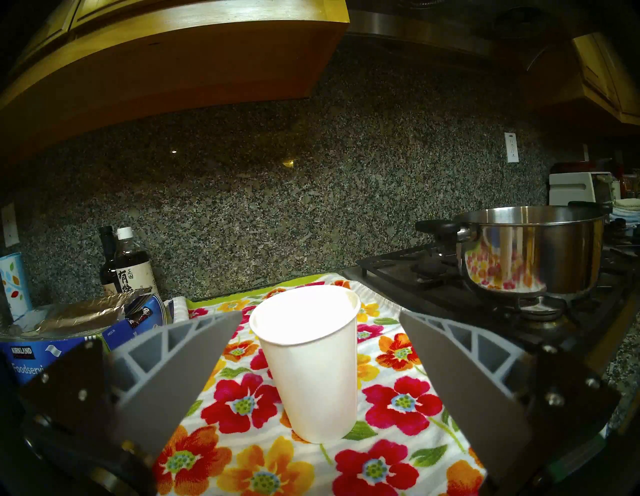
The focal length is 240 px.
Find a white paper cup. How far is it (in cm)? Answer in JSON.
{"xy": [303, 328], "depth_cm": 21.1}
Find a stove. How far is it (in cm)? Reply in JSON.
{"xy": [418, 278], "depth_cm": 45.4}
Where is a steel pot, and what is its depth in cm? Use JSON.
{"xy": [516, 252], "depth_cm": 23.5}
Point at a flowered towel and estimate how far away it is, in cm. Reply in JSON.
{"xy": [234, 445], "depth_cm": 17.9}
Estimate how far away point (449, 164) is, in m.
0.724
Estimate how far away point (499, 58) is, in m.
0.658
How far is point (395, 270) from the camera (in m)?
0.527
